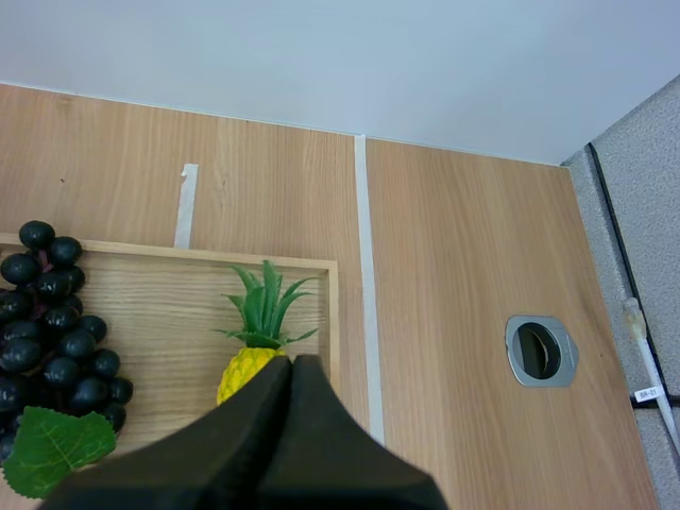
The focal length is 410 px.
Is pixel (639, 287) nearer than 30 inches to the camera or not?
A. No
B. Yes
B
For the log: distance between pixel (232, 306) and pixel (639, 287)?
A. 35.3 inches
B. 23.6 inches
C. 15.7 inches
C
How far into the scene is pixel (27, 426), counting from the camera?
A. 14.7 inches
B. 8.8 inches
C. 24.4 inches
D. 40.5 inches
B
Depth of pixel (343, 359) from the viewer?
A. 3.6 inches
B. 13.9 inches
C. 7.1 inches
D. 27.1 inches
B
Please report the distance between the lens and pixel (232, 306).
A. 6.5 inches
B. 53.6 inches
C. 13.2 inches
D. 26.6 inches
C
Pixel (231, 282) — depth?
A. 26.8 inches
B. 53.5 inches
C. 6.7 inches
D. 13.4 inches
D
